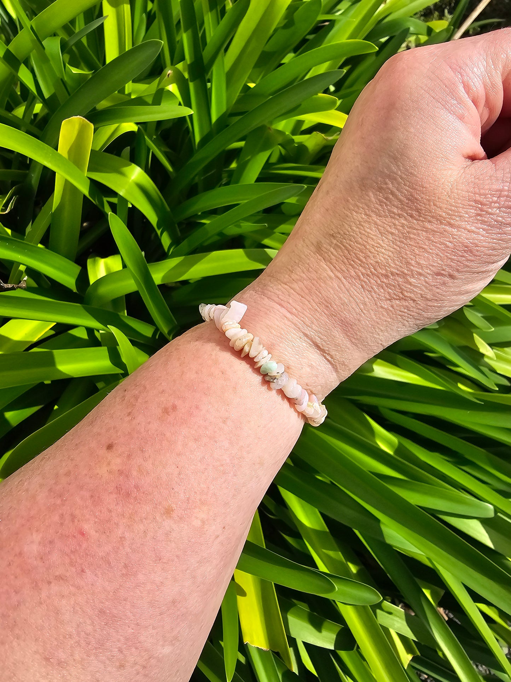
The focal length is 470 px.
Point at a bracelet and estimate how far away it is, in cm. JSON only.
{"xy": [263, 358], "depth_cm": 18.4}
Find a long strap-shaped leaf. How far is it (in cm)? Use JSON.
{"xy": [180, 270], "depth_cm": 26.6}
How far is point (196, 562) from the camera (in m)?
0.170
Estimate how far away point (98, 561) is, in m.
0.157
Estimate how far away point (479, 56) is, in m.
0.176
